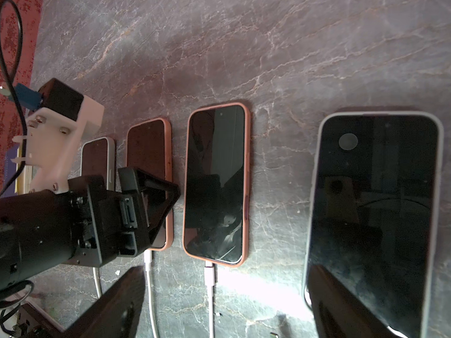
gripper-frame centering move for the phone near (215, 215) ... left by 0.4 inches; down by 2.0 inches
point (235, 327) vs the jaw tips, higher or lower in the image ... lower
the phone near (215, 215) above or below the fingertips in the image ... above
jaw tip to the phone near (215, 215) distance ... 4.5 inches
